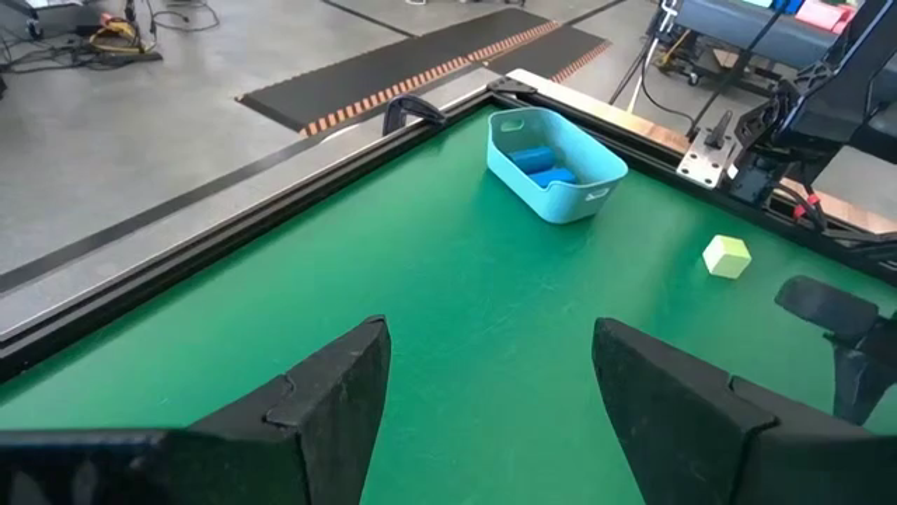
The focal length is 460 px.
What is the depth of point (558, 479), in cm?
29.1
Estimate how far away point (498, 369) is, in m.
0.349
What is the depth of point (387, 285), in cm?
39.5
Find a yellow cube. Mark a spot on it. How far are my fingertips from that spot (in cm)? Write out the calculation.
Where the fingertips would meet: pixel (494, 335), depth ≈ 11.0 cm
Yellow cube: pixel (726, 257), depth ≈ 45.9 cm
Forward = object depth − fingertip depth = 45.9 − 11.0 = 34.9 cm
Right of the fingertips ≈ 26.9 cm
Down from the fingertips ≈ -1.8 cm
Distance = √(forward² + right² + down²) = √(34.9² + 26.9² + (-1.8)²) = 44.1 cm
